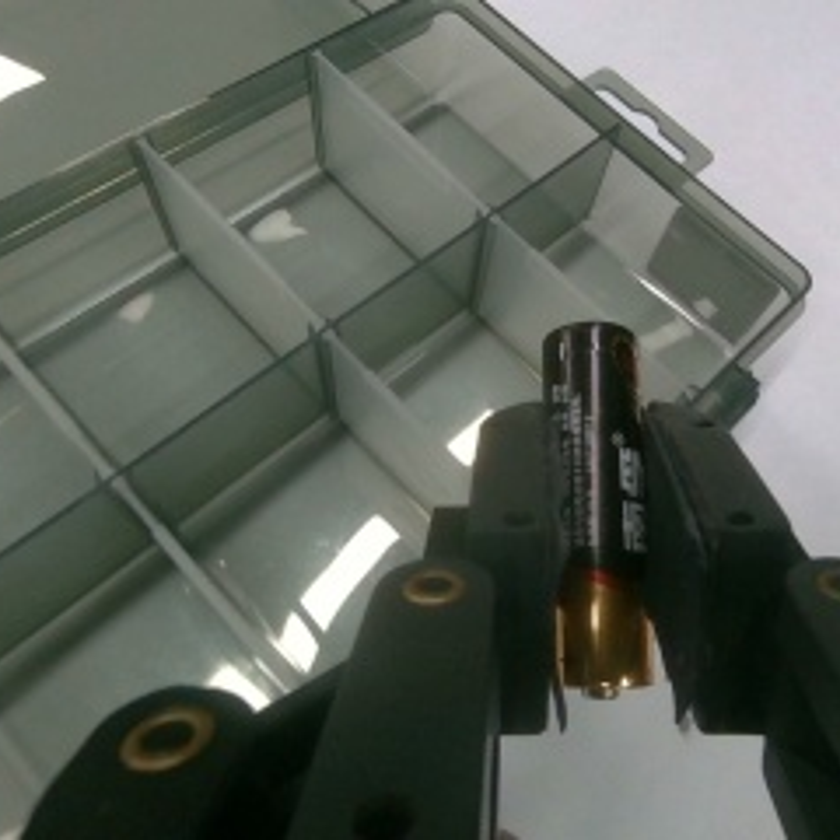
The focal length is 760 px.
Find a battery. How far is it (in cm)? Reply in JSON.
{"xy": [589, 351], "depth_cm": 10.9}
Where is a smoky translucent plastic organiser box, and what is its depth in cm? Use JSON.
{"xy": [138, 400], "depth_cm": 18.5}
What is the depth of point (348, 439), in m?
0.189
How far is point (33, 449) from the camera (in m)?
0.175
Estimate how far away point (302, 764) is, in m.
0.065
